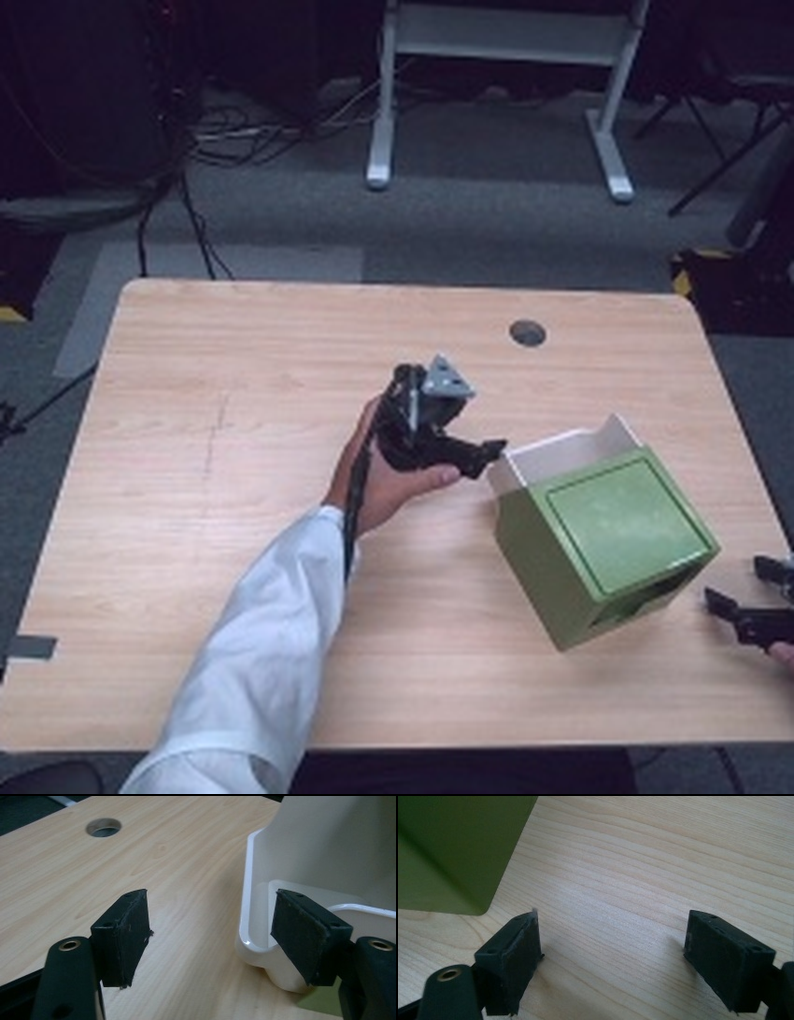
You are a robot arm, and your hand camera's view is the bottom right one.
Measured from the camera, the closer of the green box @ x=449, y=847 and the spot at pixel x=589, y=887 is the green box @ x=449, y=847.
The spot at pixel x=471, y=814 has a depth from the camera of 12.5 cm.
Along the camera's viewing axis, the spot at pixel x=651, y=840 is 17.0 cm out.
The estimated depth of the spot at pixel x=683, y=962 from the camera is 12.8 cm.
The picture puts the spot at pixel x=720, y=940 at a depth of 7.5 cm.
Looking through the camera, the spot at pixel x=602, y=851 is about 16.8 cm away.
